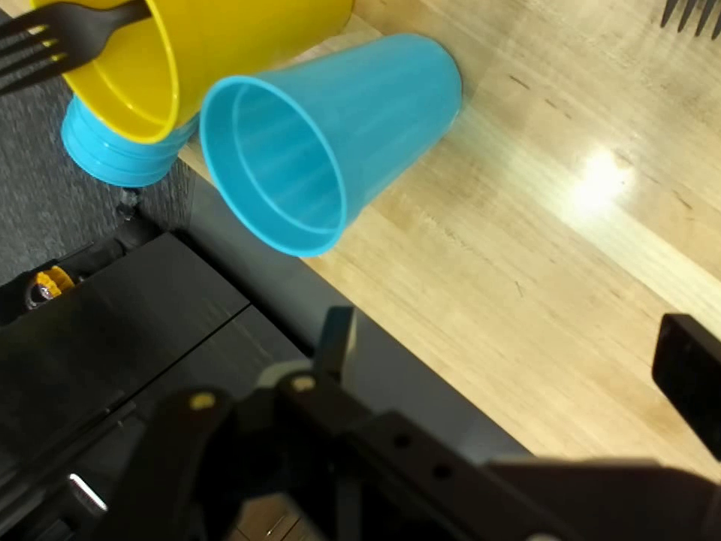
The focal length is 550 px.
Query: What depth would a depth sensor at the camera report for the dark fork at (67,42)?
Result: 9.7 in
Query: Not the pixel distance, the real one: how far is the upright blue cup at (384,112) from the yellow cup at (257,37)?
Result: 2.7 in
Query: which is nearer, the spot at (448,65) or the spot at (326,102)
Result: the spot at (326,102)
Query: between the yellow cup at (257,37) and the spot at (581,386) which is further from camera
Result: the spot at (581,386)
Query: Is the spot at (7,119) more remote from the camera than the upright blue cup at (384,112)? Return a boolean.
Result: true
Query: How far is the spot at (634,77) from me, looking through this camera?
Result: 8.9 in
